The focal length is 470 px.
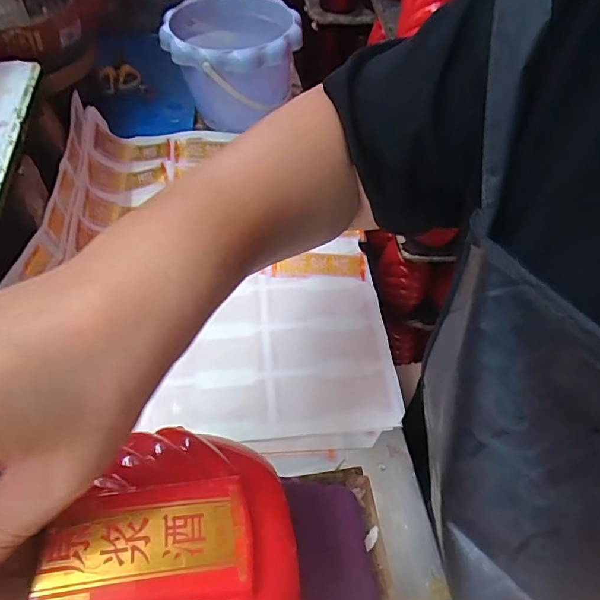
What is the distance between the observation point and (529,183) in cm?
20.7

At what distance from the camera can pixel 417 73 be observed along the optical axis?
255mm

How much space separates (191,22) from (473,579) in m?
0.679

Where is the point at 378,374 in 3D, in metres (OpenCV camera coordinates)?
(0.068, 0.064, 0.398)

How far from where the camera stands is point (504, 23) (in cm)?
21.0

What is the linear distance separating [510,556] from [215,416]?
0.231 metres

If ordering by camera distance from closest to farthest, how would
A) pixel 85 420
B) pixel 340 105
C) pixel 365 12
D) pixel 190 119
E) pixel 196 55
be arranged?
pixel 85 420 < pixel 340 105 < pixel 196 55 < pixel 190 119 < pixel 365 12

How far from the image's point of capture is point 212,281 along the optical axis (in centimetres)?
19.3

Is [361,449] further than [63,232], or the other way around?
[63,232]

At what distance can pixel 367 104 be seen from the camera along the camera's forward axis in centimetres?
27.4

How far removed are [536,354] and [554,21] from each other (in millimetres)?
135

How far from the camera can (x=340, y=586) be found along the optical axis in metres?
0.260

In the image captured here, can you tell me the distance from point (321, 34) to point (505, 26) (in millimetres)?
1194

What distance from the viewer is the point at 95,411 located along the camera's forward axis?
0.148 meters

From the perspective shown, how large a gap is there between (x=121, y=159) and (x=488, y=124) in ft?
1.565

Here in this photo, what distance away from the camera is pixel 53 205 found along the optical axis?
433 mm

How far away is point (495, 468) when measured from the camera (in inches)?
8.62

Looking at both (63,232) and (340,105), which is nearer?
(340,105)

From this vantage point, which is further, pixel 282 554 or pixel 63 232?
pixel 63 232

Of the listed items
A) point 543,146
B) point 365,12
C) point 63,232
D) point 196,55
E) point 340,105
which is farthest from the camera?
point 365,12

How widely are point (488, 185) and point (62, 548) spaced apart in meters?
0.234

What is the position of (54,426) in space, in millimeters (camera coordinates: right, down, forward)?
(-75, 39, 141)

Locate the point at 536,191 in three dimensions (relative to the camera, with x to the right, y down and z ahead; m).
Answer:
(0.103, -0.046, 0.206)
